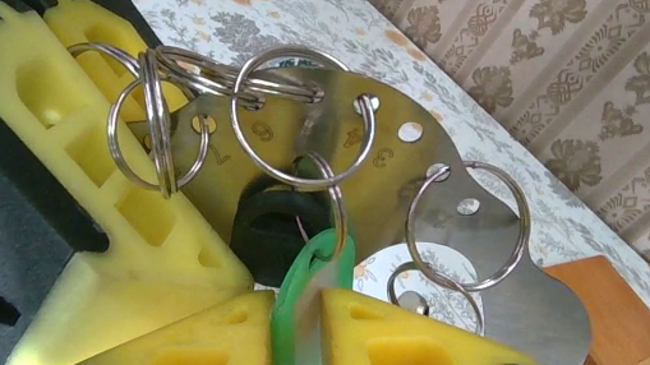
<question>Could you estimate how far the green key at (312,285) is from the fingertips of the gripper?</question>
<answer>Approx. 12 millimeters.</answer>
